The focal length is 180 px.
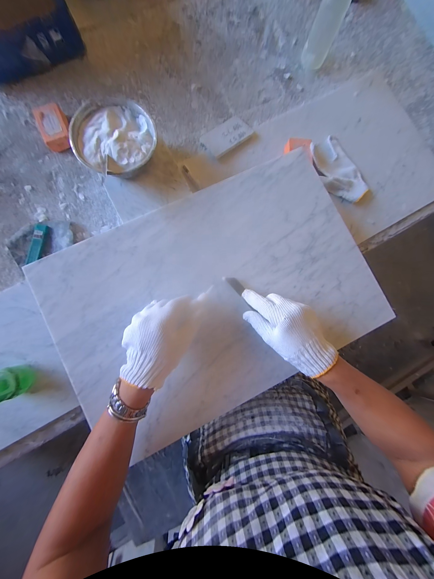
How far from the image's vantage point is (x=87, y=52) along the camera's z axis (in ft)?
1.553

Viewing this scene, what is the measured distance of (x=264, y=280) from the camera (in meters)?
0.351

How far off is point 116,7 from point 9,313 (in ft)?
2.723

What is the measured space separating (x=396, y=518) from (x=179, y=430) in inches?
11.30

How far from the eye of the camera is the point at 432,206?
519mm

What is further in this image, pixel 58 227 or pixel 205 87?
pixel 205 87

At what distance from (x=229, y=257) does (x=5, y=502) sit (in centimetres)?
220.8

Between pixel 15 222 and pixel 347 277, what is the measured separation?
2.462 feet

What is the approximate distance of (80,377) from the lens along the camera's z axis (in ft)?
1.069

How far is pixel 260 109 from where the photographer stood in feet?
1.641

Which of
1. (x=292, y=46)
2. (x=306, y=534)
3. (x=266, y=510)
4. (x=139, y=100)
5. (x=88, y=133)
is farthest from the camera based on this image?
(x=292, y=46)

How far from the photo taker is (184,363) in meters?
0.337

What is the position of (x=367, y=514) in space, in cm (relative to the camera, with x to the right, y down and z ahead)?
(14.4, 21.6, 17.7)

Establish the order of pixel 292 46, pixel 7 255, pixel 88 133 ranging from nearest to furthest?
pixel 88 133, pixel 7 255, pixel 292 46

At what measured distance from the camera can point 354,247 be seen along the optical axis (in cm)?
37.7

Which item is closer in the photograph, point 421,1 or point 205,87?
point 205,87

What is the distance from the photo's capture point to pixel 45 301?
334mm

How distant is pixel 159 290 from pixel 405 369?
1740mm

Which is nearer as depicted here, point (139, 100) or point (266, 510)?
point (266, 510)

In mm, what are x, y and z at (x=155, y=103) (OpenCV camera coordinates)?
(-161, -484, 480)

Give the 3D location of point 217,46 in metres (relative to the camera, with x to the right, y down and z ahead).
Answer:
(0.002, -0.669, 0.506)

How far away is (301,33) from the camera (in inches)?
20.83

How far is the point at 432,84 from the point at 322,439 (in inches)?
40.66
